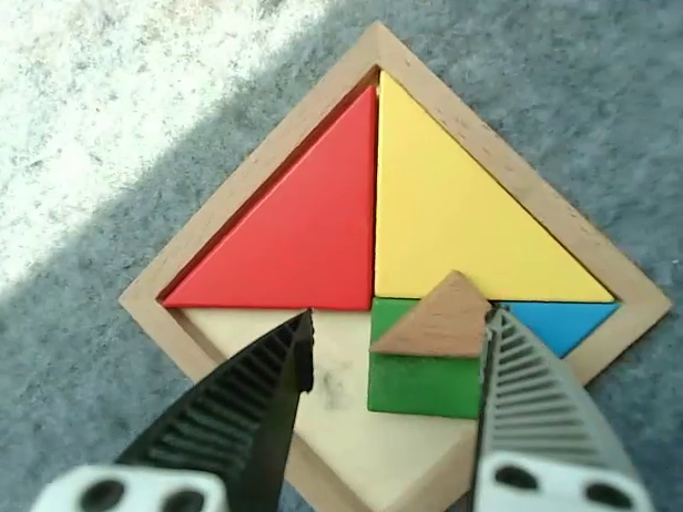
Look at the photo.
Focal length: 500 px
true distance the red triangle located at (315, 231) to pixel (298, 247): 7 millimeters
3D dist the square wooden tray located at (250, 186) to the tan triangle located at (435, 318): 70 millimeters
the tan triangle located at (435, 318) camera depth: 149 millimeters
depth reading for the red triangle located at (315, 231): 154 millimeters
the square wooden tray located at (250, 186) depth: 158 millimeters
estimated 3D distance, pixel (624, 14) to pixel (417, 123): 69 millimeters
